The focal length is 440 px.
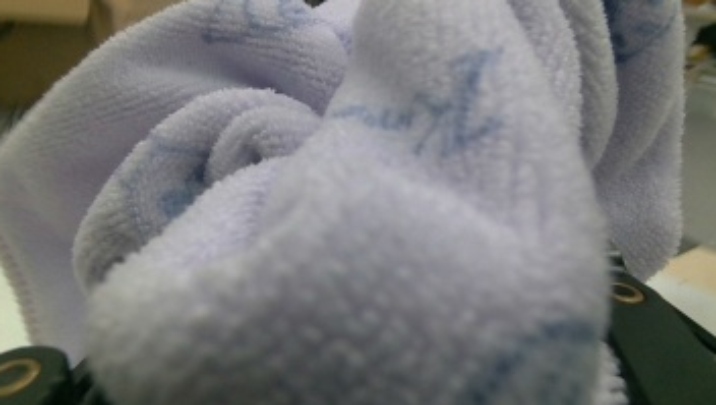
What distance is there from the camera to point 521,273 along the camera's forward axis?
51 mm

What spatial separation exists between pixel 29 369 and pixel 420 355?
55 millimetres

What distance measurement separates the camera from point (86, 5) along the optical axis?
1585mm

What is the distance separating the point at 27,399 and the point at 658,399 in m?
0.080

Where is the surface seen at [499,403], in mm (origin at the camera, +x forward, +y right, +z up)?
(50, 16, -22)

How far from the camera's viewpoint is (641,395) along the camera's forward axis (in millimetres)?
58

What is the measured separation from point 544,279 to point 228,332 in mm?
36

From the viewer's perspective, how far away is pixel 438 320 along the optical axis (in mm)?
50

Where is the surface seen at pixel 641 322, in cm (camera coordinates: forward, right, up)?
(7.1, 4.4, -1.9)

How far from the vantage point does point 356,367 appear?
1.96 inches

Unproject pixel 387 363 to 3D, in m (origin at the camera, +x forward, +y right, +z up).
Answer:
(0.050, 0.003, -0.018)

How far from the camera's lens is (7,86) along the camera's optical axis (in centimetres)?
168.3

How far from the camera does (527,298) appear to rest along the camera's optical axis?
0.164 feet

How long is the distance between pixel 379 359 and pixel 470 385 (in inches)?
0.41

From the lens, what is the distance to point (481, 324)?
0.050m

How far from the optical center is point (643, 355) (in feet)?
0.208
